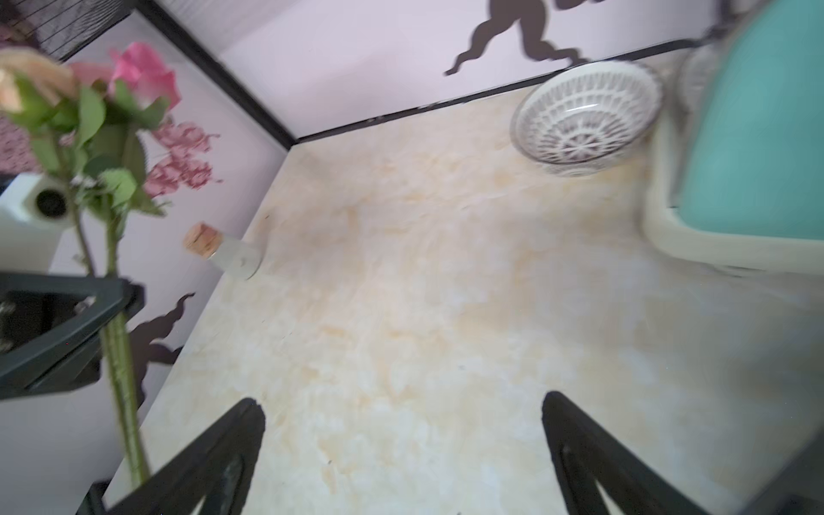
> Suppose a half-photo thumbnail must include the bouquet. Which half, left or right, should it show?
Left.
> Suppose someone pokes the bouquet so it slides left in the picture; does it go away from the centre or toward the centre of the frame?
Away from the centre.
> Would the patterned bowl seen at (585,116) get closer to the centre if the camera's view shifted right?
Yes.
